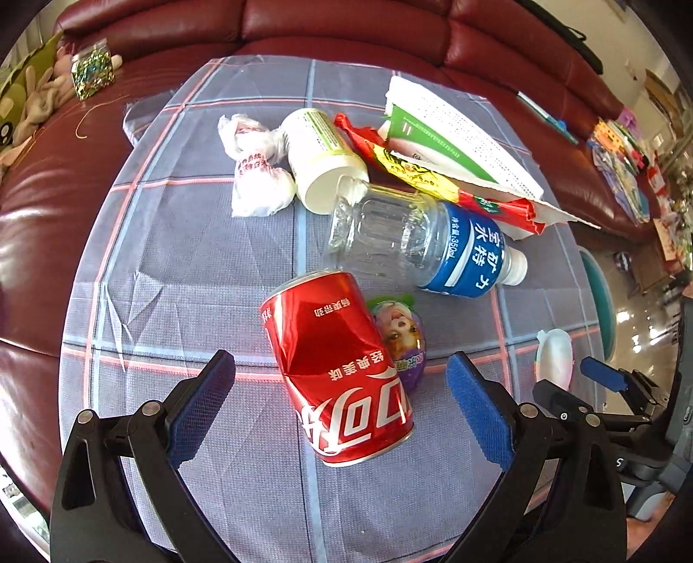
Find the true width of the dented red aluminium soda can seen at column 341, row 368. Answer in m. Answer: About 0.052 m
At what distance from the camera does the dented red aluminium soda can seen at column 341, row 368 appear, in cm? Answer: About 11.9 cm
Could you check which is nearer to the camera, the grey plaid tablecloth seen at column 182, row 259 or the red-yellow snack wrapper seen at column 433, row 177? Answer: The red-yellow snack wrapper
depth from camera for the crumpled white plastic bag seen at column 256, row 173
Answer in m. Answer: About 0.174 m
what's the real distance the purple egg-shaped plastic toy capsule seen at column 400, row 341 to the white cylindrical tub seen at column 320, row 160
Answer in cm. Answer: About 13.0 cm
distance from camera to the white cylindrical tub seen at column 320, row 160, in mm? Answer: About 170 mm
